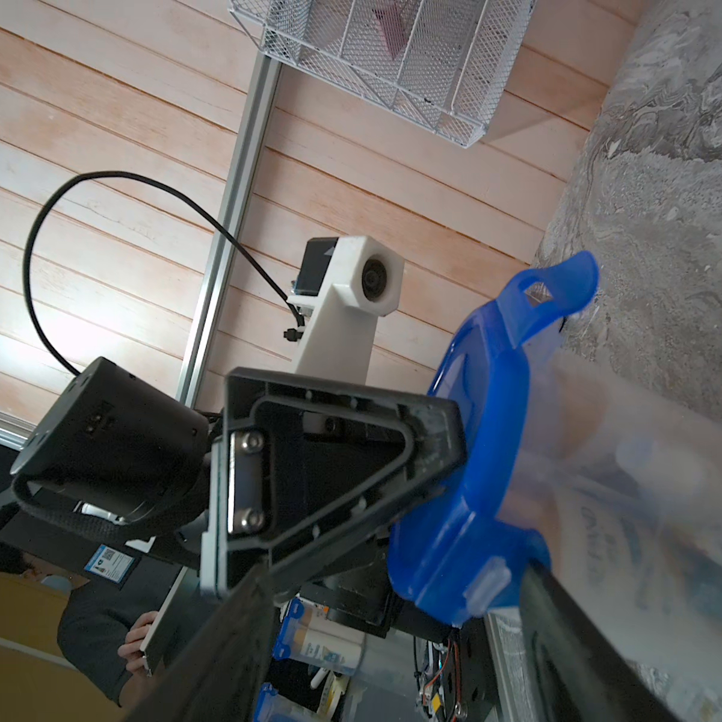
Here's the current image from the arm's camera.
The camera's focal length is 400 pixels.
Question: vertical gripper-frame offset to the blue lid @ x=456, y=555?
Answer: up by 0.006 meters

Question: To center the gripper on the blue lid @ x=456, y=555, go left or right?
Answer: right

